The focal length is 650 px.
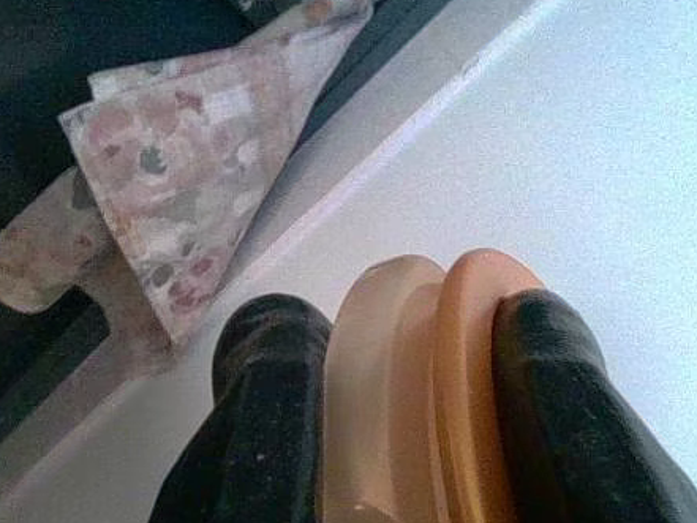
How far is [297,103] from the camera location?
0.581 metres

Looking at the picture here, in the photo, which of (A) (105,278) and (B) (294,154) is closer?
(A) (105,278)

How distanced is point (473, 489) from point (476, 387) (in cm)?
1.3

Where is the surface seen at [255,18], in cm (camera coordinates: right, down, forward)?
(-7.5, -19.5, 53.4)

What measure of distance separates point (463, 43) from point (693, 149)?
0.260 m

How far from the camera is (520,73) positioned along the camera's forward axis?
0.614 m

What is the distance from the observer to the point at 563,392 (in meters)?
0.065

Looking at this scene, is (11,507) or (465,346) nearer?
(465,346)

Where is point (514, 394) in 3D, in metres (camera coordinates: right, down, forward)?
(0.018, 0.014, 0.069)

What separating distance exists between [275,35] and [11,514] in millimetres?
685

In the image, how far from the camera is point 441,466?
6.6cm

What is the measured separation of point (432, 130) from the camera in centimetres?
64.7

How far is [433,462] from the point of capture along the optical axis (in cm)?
6.7

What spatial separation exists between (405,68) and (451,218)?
0.196 metres

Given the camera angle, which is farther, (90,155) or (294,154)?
(294,154)

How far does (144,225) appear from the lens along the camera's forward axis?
574mm

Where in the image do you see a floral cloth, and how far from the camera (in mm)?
(187, 165), 557 mm

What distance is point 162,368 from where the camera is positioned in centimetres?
74.4
